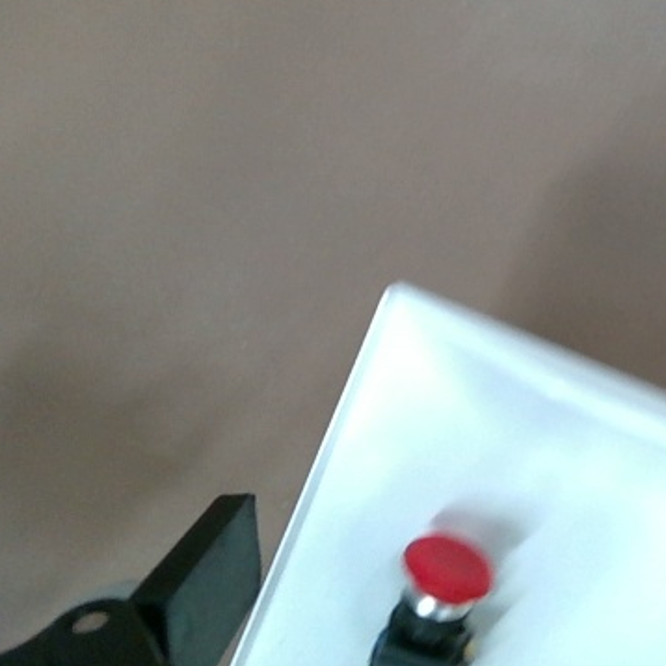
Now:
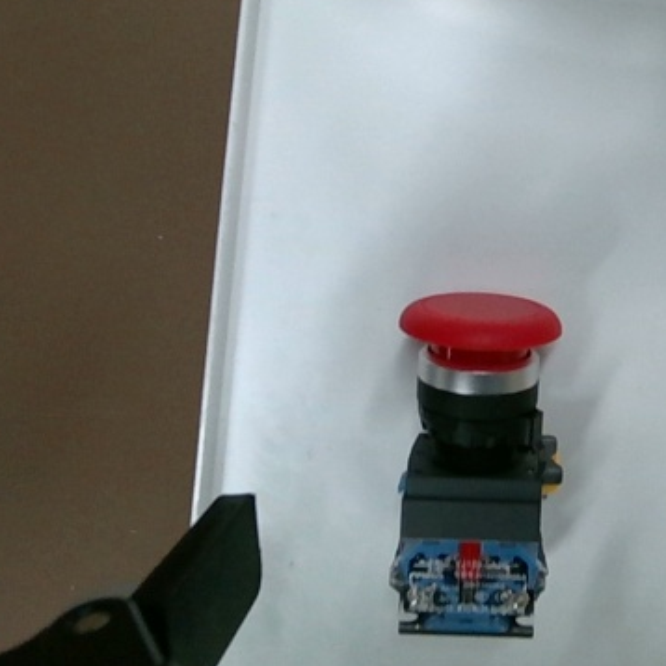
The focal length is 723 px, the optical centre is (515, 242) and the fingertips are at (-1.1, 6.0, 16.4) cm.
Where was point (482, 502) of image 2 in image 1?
out of view
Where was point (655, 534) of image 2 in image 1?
out of view
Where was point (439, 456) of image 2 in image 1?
[402, 636]
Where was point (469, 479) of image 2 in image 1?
[417, 653]
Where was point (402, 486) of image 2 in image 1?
[375, 647]
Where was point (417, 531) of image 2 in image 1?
out of view
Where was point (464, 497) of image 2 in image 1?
[411, 664]
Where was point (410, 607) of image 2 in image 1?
out of view
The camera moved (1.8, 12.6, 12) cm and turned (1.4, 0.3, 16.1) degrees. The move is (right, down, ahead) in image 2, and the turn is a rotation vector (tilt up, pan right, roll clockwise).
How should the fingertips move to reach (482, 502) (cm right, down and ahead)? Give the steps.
In image 1: out of view, so can't triangulate
Depth by eye ≈ 16.4 cm
Right of the camera = (x - centre x) * depth / focal length = (482 - 515) * 16.4 / 723 = -0.7 cm
Down from the camera = (y - centre y) * depth / focal length = (502 - 242) * 16.4 / 723 = 5.9 cm
Offset = (right, down, depth) - fingertips = (-0.7, 5.9, 16.4) - (-1.1, 6.0, 16.4) = (0.4, -0.1, 0.0) cm
Would closing now pinch that exact spot? yes
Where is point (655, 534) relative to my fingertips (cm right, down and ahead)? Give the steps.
In image 1: out of view, so can't triangulate
Depth by eye ≈ 20.3 cm
Right of the camera = (x - centre x) * depth / focal length = (655 - 515) * 20.3 / 723 = 3.9 cm
Down from the camera = (y - centre y) * depth / focal length = (534 - 242) * 20.3 / 723 = 8.2 cm
Offset = (right, down, depth) - fingertips = (3.9, 8.2, 20.3) - (-1.1, 6.0, 16.4) = (5.0, 2.2, 3.9) cm
Would closing now pinch that exact spot? no
